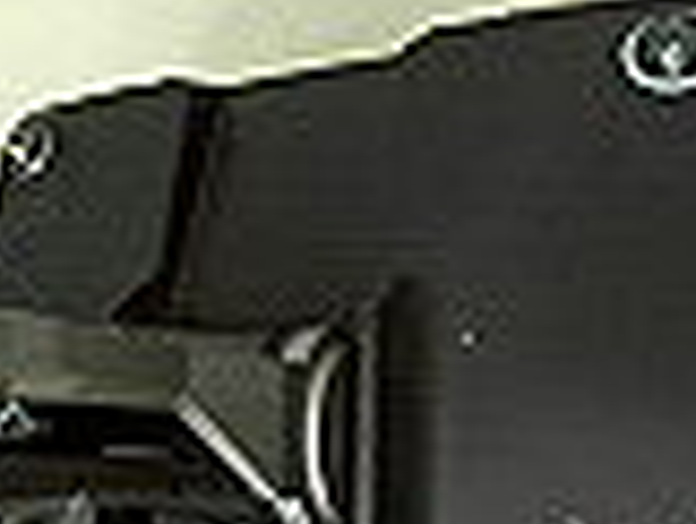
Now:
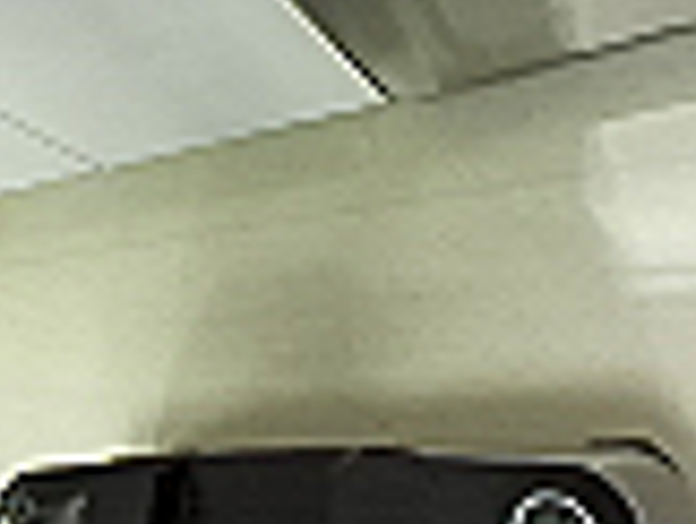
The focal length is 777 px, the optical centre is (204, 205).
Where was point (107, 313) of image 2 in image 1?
[118, 21]
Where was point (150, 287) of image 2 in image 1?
out of view
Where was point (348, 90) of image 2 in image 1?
out of view
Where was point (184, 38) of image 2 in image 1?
out of view
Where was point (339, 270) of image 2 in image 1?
out of view
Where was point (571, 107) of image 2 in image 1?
out of view
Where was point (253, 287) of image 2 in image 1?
out of view
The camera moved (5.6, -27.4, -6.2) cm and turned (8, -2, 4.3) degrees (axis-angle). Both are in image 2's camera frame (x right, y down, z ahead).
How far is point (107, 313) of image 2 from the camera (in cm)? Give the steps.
Same point in image 1: (118, 21)
Lens distortion: small
Without the rotation = (118, 21) rotated by (-8, 2, -4.3) degrees = (138, 139)
Disparity in y = 139 - 313 = -174 px
Pixels from centre = 139 - 205 = -66 px
Depth = (focal length * move down - pixels from centre * move ahead) / disparity = (777 * (-27.4) - (-66) * (-6.2)) / (-174) = (-21289.8 - 409.2) / (-174) = -21699 / (-174) = 124.7 cm
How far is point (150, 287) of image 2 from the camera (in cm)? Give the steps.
Same point in image 1: out of view, so can't triangulate
Depth: about 120.1 cm
